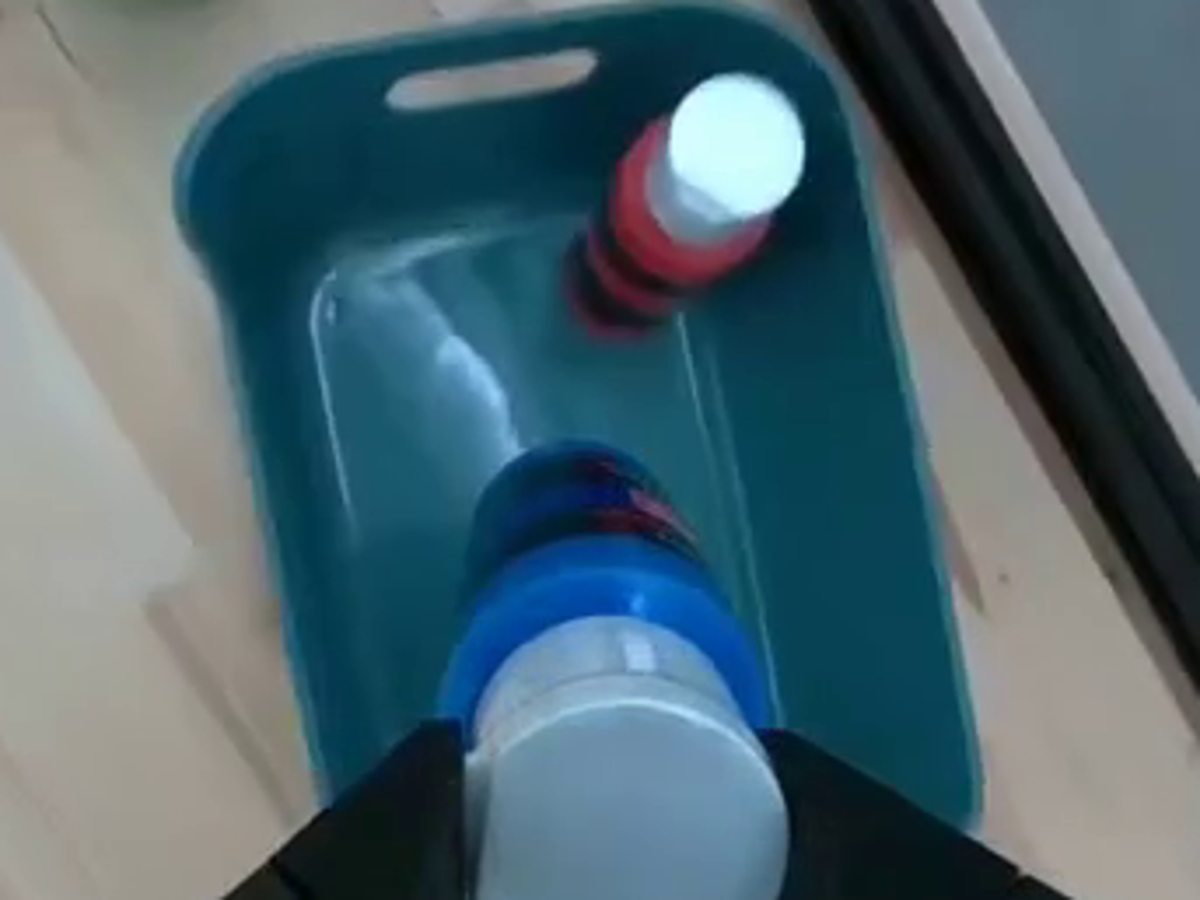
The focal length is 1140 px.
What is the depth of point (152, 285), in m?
0.303
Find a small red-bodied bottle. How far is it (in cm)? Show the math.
Pixel: (708, 169)
Opposite edges: (621, 169), (753, 248)
Span in pixels = √((753 - 621)² + (248 - 169)²) = 154 px
Physical span ≈ 3.2 cm
Distance = focal length × physical span / span in pixels = 1140 × 3.2 / 154 = 23.7 cm
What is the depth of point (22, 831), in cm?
29.9
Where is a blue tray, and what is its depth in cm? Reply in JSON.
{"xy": [376, 218], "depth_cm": 30.0}
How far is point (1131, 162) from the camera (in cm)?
116.4
